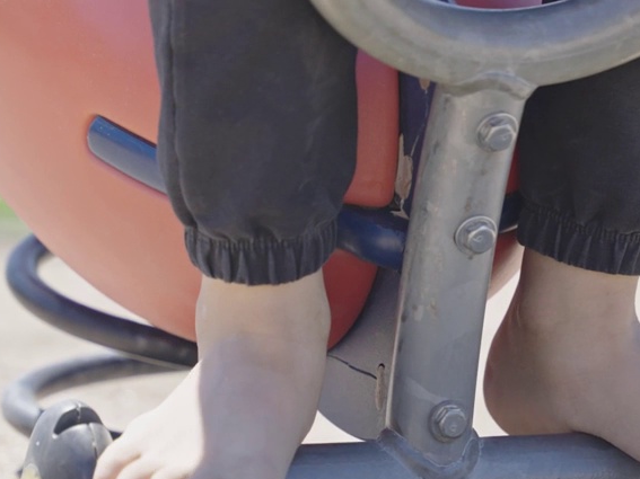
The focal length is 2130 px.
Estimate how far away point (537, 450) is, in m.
1.07
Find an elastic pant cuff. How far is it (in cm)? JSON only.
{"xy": [589, 242], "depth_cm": 107.2}
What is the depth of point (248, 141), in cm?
97.2
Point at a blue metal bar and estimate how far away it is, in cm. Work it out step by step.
Pixel: (351, 222)
Edges: (88, 144), (513, 229)
Span in the image = √((513 − 88)² + (229 − 144)²) = 433 px
True span ≈ 21.9 cm
Distance from the camera = focal length × true span ÷ span in the image = 2130 × 21.9 ÷ 433 = 107.7 cm
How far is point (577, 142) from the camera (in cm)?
105.1
